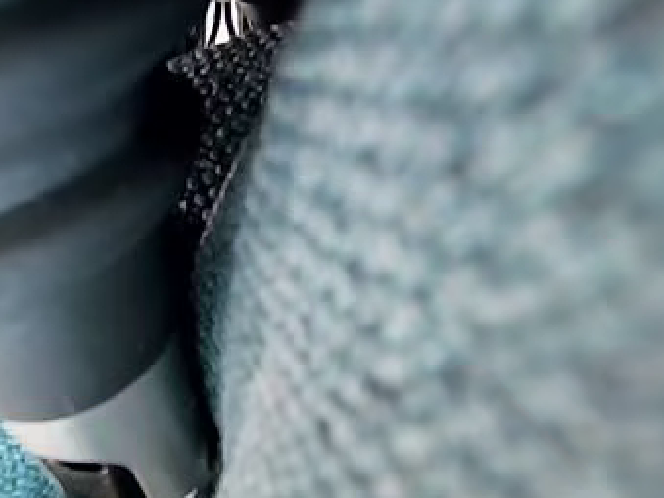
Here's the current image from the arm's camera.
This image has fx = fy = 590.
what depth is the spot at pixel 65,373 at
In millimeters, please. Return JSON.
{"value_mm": 67}
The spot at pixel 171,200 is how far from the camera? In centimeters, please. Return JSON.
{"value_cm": 6.6}
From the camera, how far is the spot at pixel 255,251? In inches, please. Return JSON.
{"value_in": 2.5}
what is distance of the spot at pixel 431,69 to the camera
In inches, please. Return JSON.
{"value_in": 1.8}
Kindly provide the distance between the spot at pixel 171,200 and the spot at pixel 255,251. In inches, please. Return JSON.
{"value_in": 0.5}
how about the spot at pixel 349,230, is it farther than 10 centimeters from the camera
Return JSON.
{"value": false}
